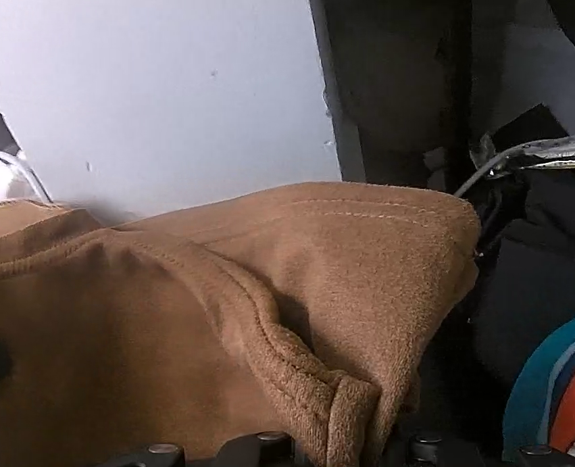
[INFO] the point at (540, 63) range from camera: 43 centimetres.
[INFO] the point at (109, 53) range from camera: 29 centimetres.
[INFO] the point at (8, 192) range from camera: 42 centimetres.
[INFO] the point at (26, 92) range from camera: 30 centimetres.
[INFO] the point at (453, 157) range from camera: 50 centimetres.
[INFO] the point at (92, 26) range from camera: 28 centimetres.
